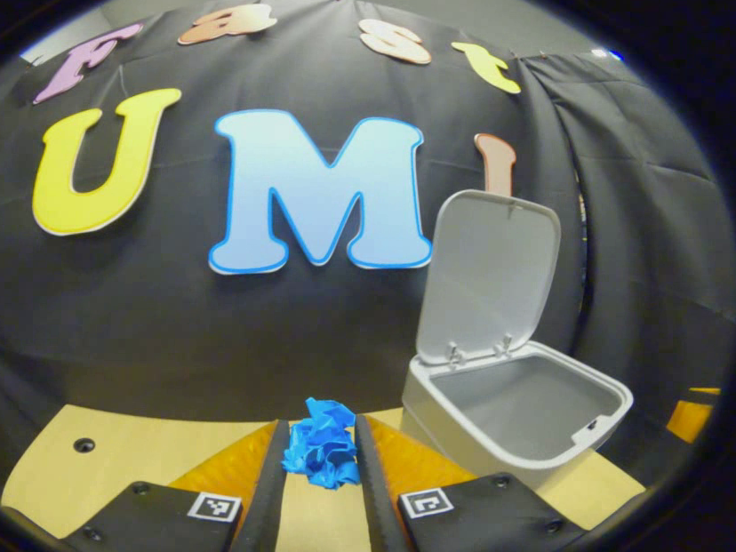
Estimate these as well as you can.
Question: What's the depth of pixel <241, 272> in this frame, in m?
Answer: 0.442

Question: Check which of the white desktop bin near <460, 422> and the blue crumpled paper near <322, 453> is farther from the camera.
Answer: white desktop bin

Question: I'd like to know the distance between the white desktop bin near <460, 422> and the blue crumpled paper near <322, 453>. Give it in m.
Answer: 0.137

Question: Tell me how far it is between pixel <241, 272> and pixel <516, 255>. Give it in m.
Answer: 0.414

